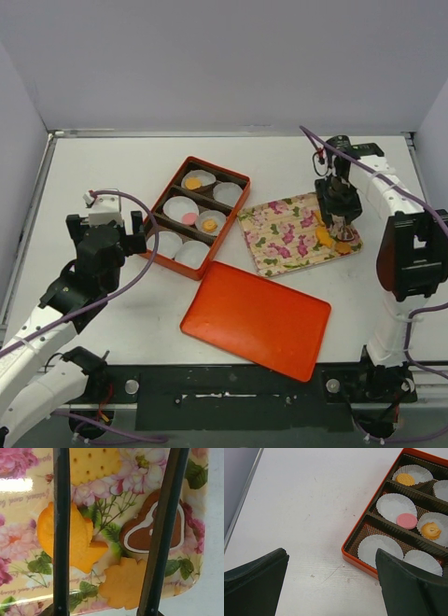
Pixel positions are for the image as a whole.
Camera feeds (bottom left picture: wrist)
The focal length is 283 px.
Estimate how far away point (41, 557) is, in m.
0.209
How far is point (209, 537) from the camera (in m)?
0.220
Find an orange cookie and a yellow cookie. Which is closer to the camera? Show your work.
Orange cookie: at (79, 538), depth ≈ 18.5 cm
Yellow cookie: at (122, 584), depth ≈ 21.6 cm
Depths: 18.5 < 21.6
Answer: orange cookie
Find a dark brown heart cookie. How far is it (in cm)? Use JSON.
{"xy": [140, 539], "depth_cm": 19.8}
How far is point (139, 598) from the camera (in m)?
0.221
